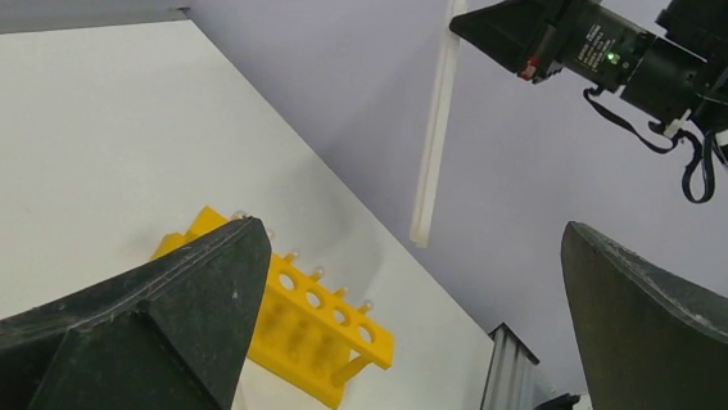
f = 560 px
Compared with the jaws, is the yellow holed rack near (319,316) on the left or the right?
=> Left.
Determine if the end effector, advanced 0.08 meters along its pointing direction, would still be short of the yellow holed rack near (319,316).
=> Yes.
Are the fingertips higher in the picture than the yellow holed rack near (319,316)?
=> Yes.
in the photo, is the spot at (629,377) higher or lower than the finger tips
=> Lower.
